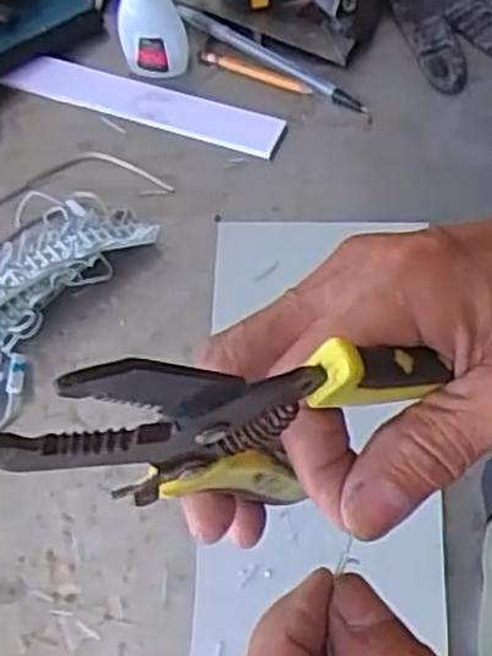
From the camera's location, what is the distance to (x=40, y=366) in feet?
1.803

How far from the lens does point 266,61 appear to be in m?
0.621

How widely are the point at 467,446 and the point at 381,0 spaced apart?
19.07 inches

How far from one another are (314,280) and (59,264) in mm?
316

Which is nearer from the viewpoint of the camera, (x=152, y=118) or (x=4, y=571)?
(x=4, y=571)

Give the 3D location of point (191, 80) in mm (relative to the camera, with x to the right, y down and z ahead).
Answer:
(-37, -173, 626)

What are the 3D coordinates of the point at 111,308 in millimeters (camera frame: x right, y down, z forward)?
(-84, -12, 565)

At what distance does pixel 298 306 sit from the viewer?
0.818ft

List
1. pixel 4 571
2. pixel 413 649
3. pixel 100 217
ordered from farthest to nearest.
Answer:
pixel 100 217
pixel 4 571
pixel 413 649

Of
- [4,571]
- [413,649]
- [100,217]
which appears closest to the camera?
[413,649]

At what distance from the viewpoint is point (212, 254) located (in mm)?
577

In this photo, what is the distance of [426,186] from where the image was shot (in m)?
0.583

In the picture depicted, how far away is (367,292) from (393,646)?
0.093 m

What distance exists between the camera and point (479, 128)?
1.958 feet

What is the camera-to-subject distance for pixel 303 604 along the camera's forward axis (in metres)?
0.225

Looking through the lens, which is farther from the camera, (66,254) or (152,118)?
(152,118)

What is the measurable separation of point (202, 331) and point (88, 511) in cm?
13.0

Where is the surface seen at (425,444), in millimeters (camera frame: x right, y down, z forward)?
(48, 32, 231)

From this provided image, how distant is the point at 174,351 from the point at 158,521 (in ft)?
0.354

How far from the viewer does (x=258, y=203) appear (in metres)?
0.582

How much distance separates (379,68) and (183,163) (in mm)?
155

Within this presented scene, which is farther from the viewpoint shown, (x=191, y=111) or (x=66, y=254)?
(x=191, y=111)

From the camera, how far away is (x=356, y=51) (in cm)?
62.4
